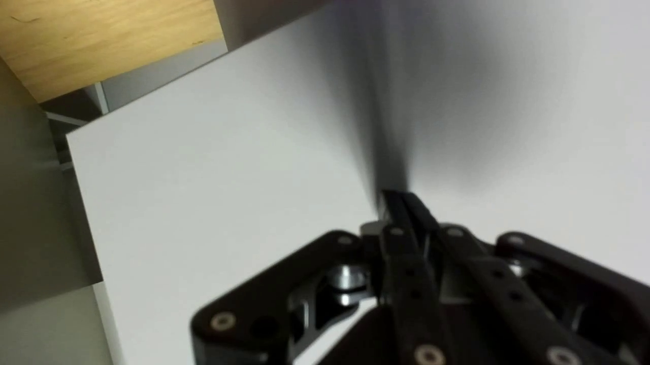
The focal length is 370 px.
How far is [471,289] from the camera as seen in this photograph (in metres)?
0.101

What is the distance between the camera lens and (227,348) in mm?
80

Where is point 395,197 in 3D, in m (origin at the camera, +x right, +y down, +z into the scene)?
(0.030, 0.006, 0.161)

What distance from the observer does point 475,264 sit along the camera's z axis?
0.336 ft

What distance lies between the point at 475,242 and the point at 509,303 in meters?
0.039

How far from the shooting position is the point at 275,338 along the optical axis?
0.086 m

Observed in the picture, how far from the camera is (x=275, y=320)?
8.9cm

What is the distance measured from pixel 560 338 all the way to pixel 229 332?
6.8 cm

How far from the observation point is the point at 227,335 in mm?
82

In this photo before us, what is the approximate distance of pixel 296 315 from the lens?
102 millimetres

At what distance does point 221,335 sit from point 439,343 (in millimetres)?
46

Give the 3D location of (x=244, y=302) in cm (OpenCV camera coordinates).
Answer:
(-2.0, 2.9, 9.2)

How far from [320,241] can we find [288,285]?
24 millimetres

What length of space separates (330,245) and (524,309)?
56 mm

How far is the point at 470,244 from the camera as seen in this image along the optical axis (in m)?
0.121

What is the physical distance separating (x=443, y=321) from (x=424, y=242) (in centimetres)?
6.4

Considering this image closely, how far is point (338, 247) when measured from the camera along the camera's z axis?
118 millimetres

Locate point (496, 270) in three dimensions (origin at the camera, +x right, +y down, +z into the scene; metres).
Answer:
(0.045, 0.023, 0.099)
